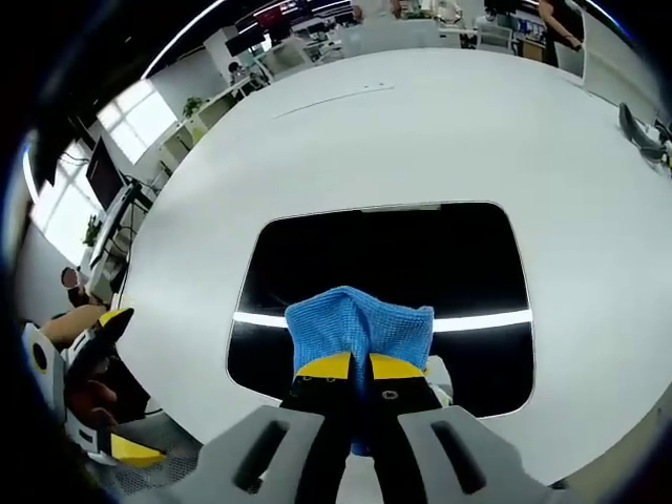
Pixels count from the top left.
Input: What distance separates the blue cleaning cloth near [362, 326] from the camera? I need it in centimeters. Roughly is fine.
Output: The blue cleaning cloth near [362, 326] sits about 11 centimeters away.
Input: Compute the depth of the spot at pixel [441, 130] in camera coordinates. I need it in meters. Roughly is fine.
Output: Close to 0.23 meters.
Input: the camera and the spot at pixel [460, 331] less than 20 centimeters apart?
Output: Yes
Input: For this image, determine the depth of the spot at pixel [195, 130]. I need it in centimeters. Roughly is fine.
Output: 275 centimeters.
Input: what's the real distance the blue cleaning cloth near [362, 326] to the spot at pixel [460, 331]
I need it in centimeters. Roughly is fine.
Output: Around 6 centimeters.
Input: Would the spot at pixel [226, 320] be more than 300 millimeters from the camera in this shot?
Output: No
